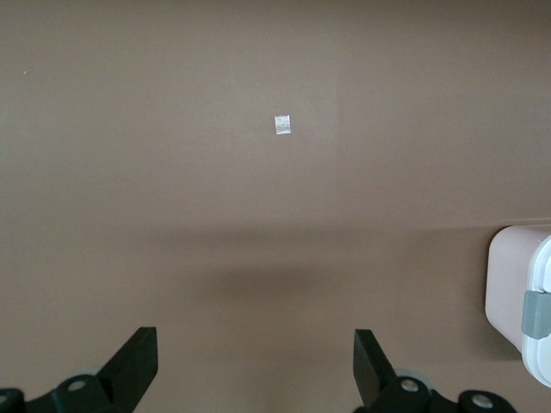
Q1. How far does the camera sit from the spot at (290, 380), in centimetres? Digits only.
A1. 61.8

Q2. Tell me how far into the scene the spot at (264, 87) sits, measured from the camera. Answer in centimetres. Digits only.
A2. 53.4

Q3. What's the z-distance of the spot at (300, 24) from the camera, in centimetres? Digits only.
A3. 52.1

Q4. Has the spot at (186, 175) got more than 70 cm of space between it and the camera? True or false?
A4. False.

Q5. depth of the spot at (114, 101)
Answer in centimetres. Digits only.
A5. 53.3

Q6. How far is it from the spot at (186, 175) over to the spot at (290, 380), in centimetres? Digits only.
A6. 42.0

